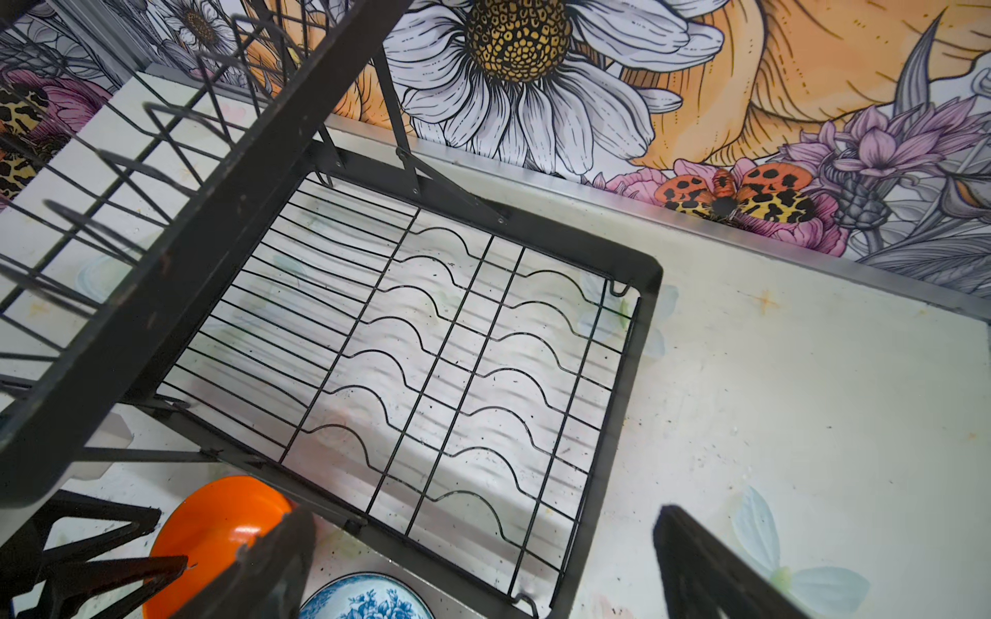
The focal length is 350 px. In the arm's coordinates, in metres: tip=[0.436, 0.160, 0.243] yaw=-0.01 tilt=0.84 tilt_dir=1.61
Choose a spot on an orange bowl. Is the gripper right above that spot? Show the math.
Orange bowl: pixel (235, 508)
Where the gripper would land: (496, 491)
Error right in the image ~ -0.213 m
Error up in the image ~ -0.009 m
Image right, in the arm's axes = (cos(yaw), sin(yaw)) = (cos(-0.01), sin(-0.01)) = (1.000, -0.010)
Image up, in the arm's axes = (-sin(yaw), cos(yaw)) = (0.010, 1.000)
Move = error right * image right + error up * image up = -0.213 * (1.000, -0.010) + (-0.009) * (0.010, 1.000) = (-0.213, -0.007) m
Goal = tip + move = (0.436, 0.160) + (-0.213, -0.007) = (0.223, 0.153) m
Distance to move = sqrt((-0.213)**2 + (-0.007)**2) = 0.213 m
Lined up (within 0.02 m)? 0.213 >= 0.02, so no
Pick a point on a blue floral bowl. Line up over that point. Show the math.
Blue floral bowl: pixel (366, 594)
Where the gripper would land: (496, 491)
Error right in the image ~ -0.102 m
Error up in the image ~ -0.068 m
Image right, in the arm's axes = (cos(yaw), sin(yaw)) = (cos(-0.01), sin(-0.01)) = (1.000, -0.010)
Image up, in the arm's axes = (-sin(yaw), cos(yaw)) = (0.010, 1.000)
Move = error right * image right + error up * image up = -0.102 * (1.000, -0.010) + (-0.068) * (0.010, 1.000) = (-0.103, -0.067) m
Goal = tip + move = (0.436, 0.160) + (-0.103, -0.067) = (0.333, 0.093) m
Distance to move = sqrt((-0.103)**2 + (-0.067)**2) = 0.123 m
Lined up already (within 0.02 m)? 0.123 >= 0.02, so no
